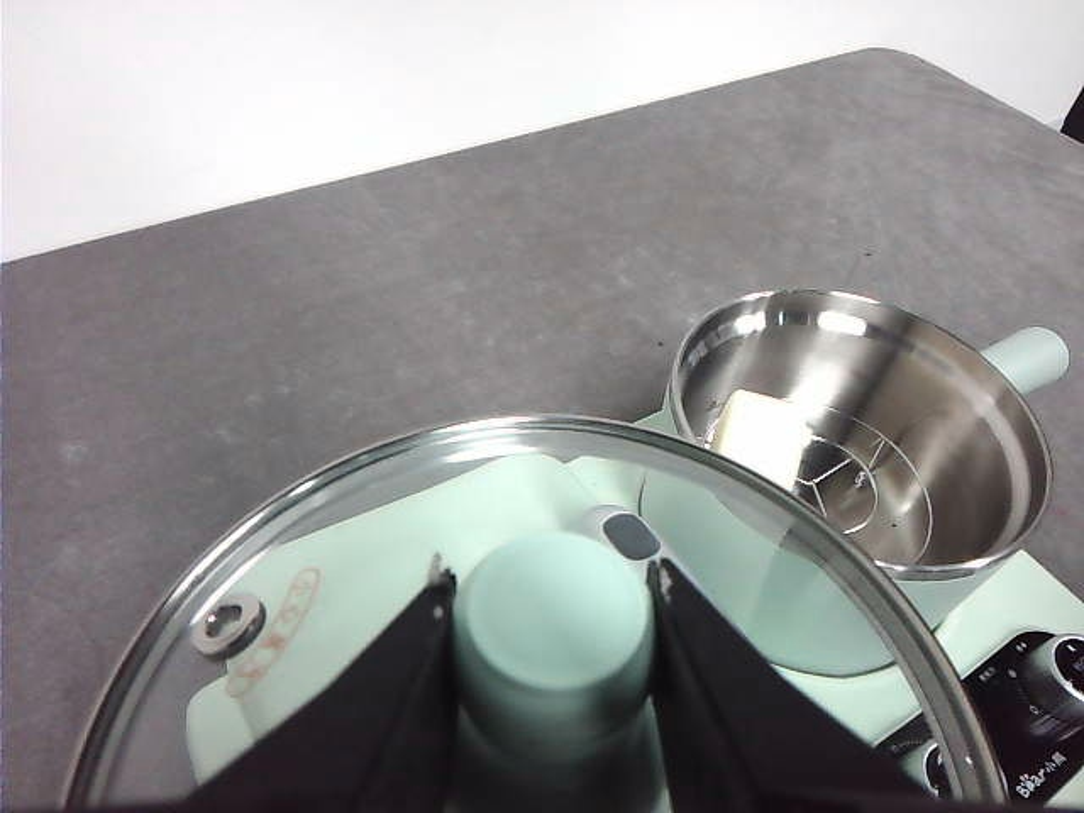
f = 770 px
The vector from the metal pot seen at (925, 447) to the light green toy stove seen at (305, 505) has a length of 11.8 inches.
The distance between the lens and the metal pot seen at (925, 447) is 14.7 inches.
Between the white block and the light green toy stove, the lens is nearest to the light green toy stove.
